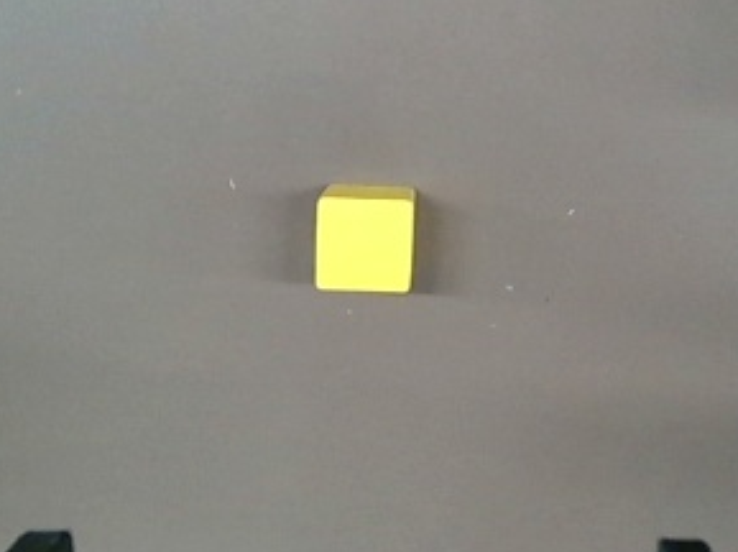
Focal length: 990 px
Question: Guess how far the spot at x=616, y=167 is from the lens. Reply in plain English.
Answer: 54.1 cm.

Question: Along the viewing direction, how far away is the spot at x=307, y=277? Reply in plain English.
Answer: About 57.4 cm from the camera.

Question: dist the spot at x=527, y=468 to the spot at x=512, y=364? Reply in plain English.
Answer: I'd say 6.5 cm.

Question: How far does the camera sit from the spot at x=512, y=364? Reply in plain English.
Answer: I'd estimate 57.4 cm.

